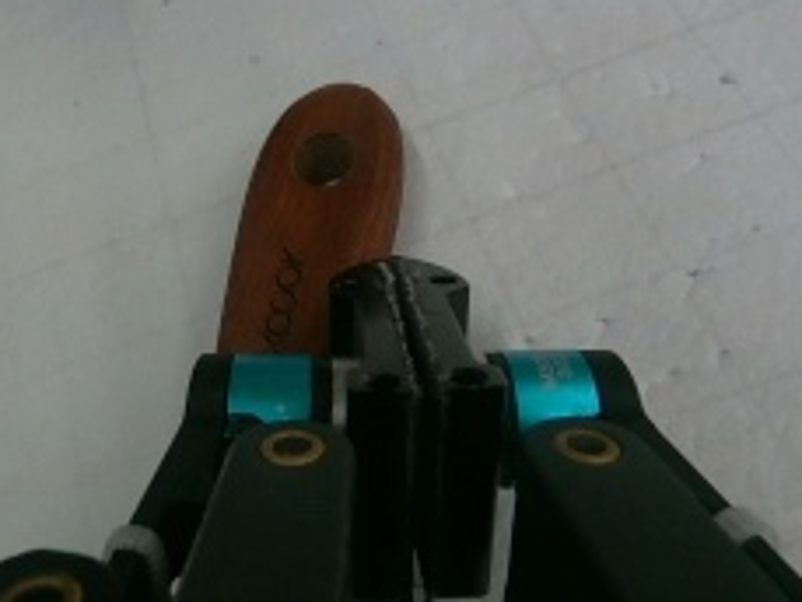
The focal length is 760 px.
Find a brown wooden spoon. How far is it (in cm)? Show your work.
Pixel: (306, 208)
Endpoints: (242, 208), (392, 241)
Span in pixels = √((392 − 242)² + (241 − 208)²) = 154 px
Real span ≈ 2.1 cm
Distance from the camera = focal length × real span / span in pixels = 760 × 2.1 / 154 = 10.4 cm
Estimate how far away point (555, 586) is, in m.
0.061
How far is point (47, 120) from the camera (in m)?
0.152
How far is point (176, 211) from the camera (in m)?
0.136
